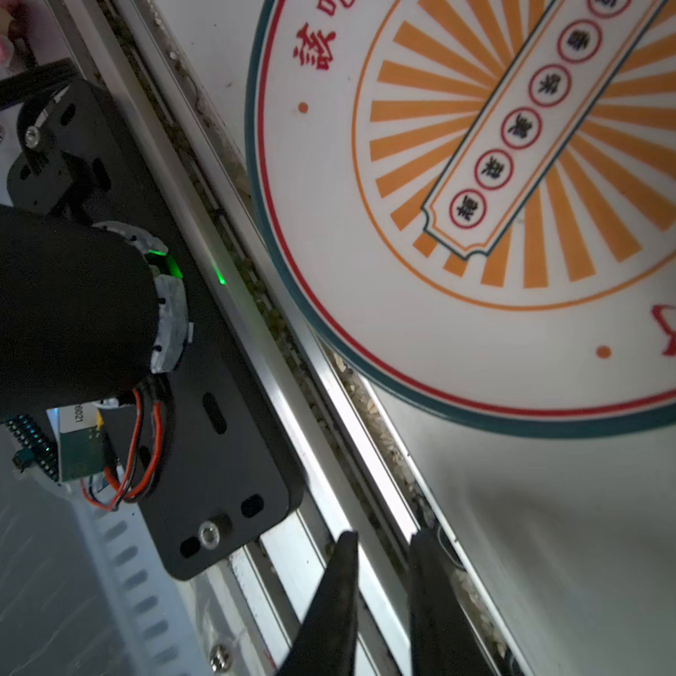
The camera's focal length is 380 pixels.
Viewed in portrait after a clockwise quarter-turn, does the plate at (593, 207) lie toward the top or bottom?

bottom

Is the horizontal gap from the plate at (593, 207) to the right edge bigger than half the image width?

no

